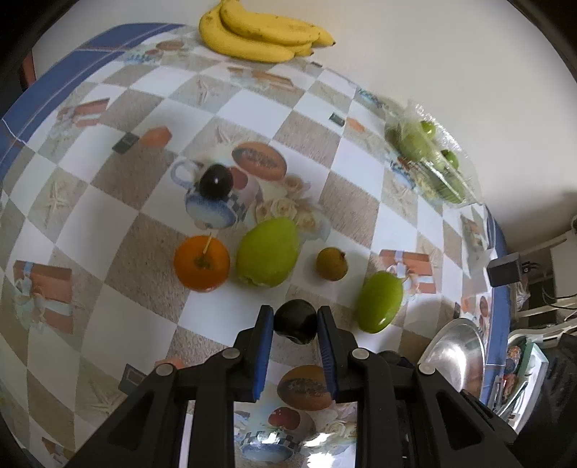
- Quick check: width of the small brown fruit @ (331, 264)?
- 2.4 cm
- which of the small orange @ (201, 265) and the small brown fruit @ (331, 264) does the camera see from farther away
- the small brown fruit
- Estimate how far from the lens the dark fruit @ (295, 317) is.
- 11.9 cm
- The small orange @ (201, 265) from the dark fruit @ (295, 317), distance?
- 6.1 cm
